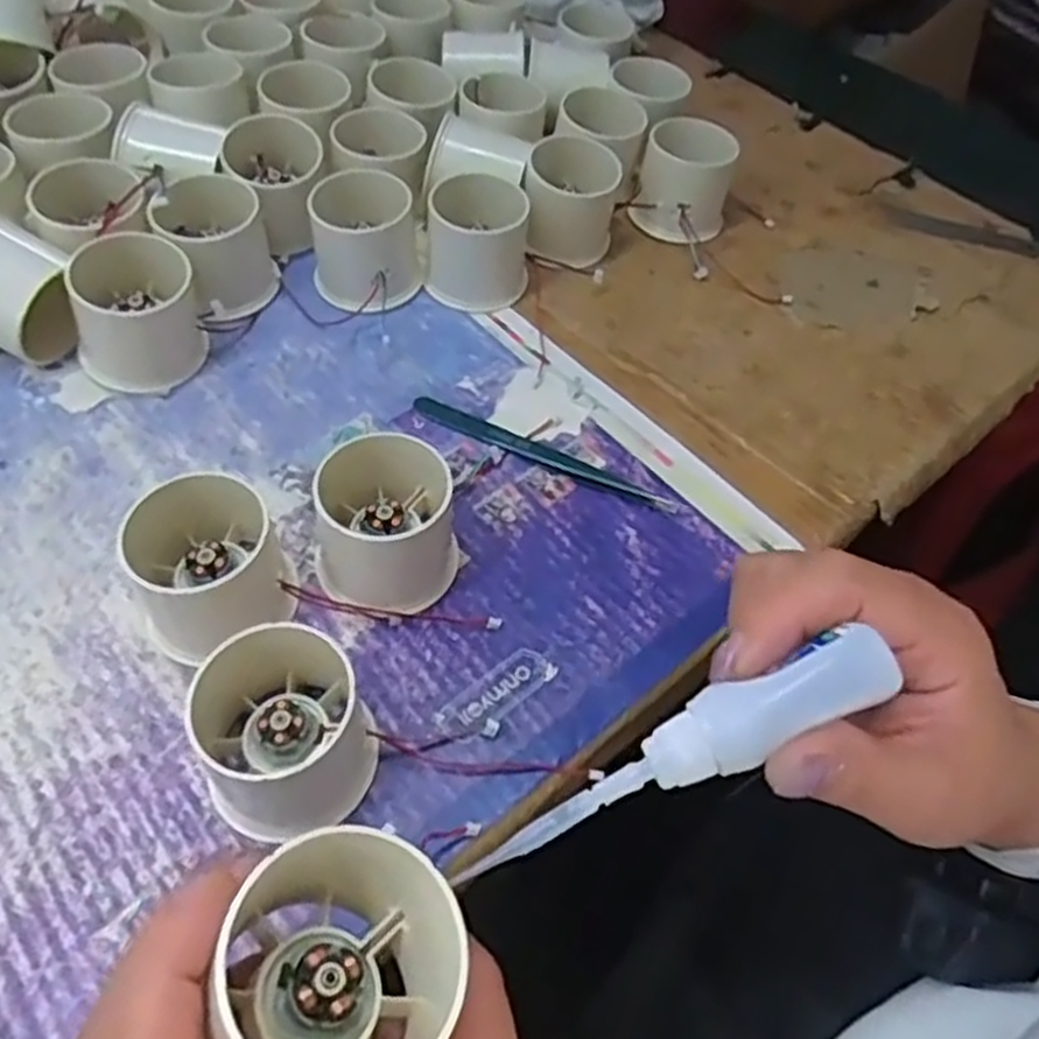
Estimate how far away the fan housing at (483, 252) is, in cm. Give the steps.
Edges: (477, 173), (477, 313)
Physical span ≈ 7.3 cm
Span in pixels = 313 − 173 = 140 px
Focal length ≈ 880 px
Distance from the camera = focal length × physical span ÷ span in pixels = 880 × 7.3 ÷ 140 = 45.9 cm
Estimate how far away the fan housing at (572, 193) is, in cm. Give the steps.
Edges: (572, 134), (572, 268)
Physical span ≈ 7.4 cm
Span in pixels = 268 − 134 = 134 px
Distance from the camera = focal length × physical span ÷ span in pixels = 880 × 7.4 ÷ 134 = 48.6 cm
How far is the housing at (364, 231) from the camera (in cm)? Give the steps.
Edges: (367, 168), (367, 310)
Physical span ≈ 7.2 cm
Span in pixels = 310 − 168 = 142 px
Distance from the camera = focal length × physical span ÷ span in pixels = 880 × 7.2 ÷ 142 = 44.6 cm
